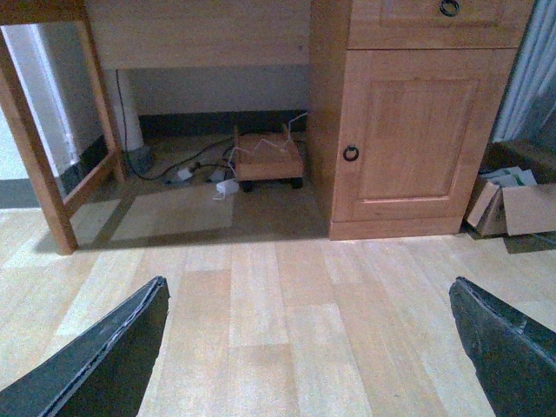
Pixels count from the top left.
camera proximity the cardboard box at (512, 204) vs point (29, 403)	point (29, 403)
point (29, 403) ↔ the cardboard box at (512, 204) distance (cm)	116.4
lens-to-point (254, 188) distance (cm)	135.7
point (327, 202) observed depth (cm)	106.2
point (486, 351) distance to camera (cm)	8.5
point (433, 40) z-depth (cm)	80.2
